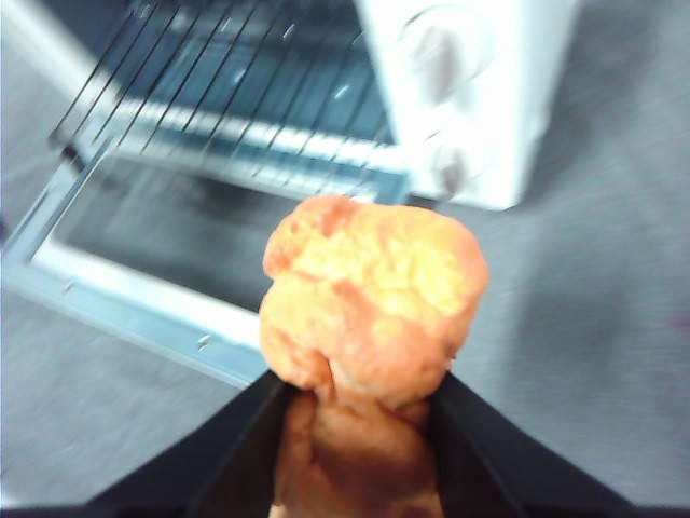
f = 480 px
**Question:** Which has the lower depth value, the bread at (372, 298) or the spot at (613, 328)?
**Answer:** bread at (372, 298)

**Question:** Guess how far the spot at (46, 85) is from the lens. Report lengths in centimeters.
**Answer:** 55.3

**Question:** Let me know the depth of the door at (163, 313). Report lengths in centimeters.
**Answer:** 32.6

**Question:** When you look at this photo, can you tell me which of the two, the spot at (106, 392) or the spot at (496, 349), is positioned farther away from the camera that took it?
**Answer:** spot at (106, 392)

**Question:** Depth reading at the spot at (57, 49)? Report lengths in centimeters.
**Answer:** 36.6

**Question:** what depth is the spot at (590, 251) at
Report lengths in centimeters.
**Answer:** 31.1

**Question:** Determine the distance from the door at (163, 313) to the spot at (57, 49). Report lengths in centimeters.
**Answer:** 22.0

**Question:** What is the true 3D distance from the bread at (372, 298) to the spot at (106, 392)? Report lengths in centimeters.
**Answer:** 33.4

